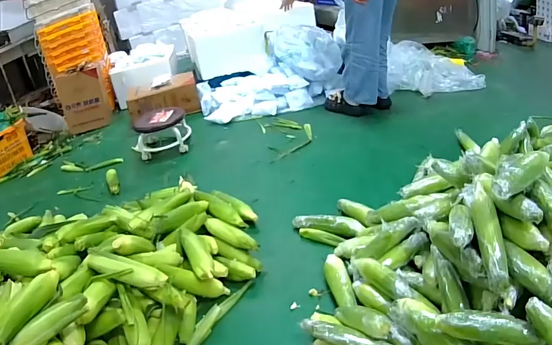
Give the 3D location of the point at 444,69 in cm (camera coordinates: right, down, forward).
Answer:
(117.8, -75.5, 244.3)

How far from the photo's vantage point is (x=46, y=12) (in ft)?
6.838

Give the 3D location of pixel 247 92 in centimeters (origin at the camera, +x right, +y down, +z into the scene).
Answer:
(-15.9, -47.9, 224.7)

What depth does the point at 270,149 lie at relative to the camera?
172.1 centimetres

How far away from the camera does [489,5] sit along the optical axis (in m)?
2.994

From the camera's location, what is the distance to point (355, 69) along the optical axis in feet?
6.075

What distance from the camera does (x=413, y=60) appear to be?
7.784ft

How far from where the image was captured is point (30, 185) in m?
1.853

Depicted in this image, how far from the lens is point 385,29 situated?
5.919 ft

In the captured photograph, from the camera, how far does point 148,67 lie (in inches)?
97.24

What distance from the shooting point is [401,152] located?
1.666 m
